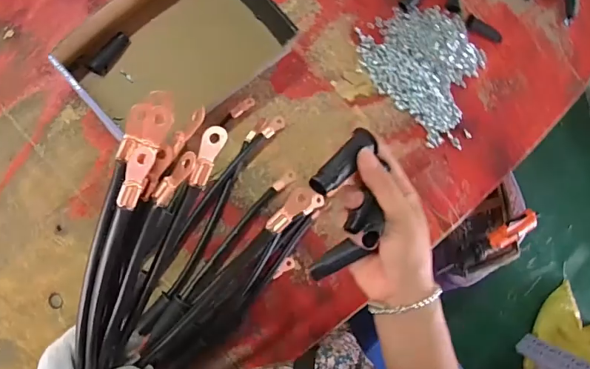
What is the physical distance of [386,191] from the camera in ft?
1.100

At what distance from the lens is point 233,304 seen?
519 mm

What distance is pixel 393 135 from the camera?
23.45 inches

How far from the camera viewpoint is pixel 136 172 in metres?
0.238

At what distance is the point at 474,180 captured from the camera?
2.036ft

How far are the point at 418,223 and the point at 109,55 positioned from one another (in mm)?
401

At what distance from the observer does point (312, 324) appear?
56.2 cm

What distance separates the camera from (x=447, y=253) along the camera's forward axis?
90.2cm

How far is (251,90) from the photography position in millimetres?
561

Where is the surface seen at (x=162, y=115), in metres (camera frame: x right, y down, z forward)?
(-0.070, -0.039, 0.241)

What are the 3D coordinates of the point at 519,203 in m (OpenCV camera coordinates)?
(0.547, 0.014, 0.996)

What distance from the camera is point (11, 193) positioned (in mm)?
485

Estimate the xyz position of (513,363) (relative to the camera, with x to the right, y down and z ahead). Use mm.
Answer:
(954, 640, 1625)

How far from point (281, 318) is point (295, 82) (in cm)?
29.6
